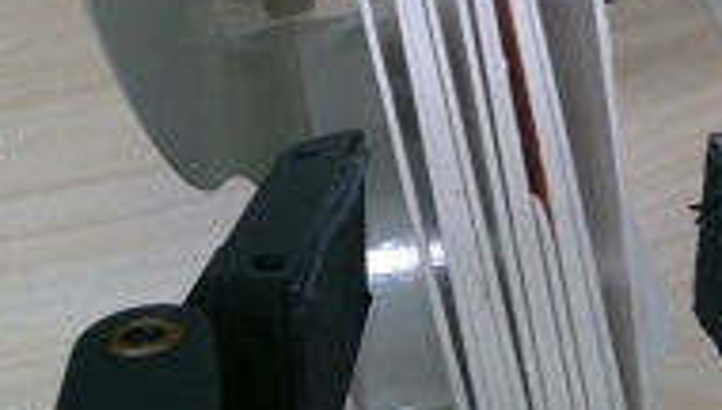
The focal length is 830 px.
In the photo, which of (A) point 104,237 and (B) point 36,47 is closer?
(A) point 104,237

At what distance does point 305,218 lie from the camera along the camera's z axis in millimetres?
87

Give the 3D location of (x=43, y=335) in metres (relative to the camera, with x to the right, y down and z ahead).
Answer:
(-0.083, 0.035, 0.235)

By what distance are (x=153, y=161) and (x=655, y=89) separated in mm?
155

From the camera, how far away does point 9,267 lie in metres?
0.25

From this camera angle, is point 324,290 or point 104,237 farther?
point 104,237

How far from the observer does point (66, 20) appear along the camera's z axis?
29.1 cm

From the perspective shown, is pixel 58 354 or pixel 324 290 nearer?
pixel 324 290

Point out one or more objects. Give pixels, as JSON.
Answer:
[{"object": "thin white-covered book", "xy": [518, 176]}]

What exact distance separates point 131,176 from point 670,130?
163 millimetres

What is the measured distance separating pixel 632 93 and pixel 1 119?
0.20 metres

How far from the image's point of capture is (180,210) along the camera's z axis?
0.815 ft

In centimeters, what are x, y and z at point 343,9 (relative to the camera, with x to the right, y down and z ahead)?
(-0.5, -6.6, 27.7)

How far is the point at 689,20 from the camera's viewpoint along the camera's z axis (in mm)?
259

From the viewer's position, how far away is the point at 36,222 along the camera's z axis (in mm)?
253

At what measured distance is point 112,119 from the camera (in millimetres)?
268

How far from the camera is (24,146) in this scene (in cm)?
26.6

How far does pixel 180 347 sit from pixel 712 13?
240mm
